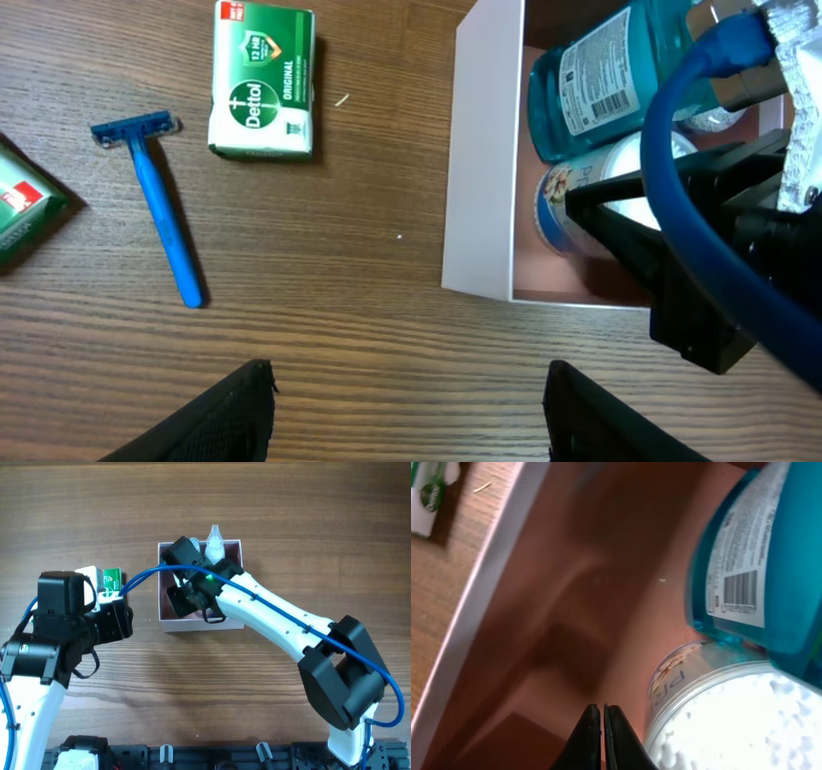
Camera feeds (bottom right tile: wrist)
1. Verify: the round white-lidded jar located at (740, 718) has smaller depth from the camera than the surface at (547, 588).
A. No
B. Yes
B
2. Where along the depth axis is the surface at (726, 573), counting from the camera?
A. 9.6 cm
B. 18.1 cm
A
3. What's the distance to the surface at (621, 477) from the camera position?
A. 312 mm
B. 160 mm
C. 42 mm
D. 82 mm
B
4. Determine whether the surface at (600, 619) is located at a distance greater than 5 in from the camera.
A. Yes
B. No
A
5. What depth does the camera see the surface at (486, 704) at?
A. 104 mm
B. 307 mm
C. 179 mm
C
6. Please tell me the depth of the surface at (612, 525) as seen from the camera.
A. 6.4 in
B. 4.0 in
A
